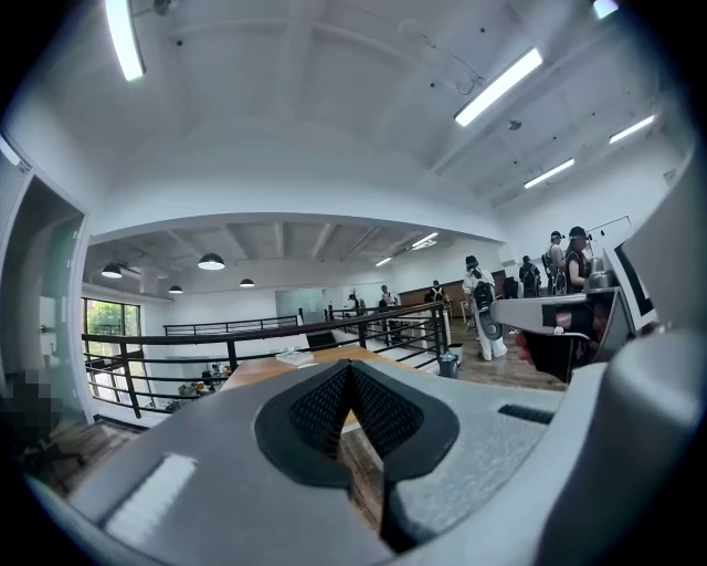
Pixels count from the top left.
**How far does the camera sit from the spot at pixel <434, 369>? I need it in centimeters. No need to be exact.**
Approx. 190 centimeters

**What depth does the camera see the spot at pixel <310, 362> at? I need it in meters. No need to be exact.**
Approx. 1.10 meters

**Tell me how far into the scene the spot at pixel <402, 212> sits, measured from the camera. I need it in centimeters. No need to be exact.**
Approx. 223 centimeters

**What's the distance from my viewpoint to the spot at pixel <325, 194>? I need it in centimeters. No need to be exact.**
Approx. 184 centimeters

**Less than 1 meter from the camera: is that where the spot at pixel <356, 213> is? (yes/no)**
No

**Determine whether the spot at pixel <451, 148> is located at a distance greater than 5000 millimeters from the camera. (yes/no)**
No

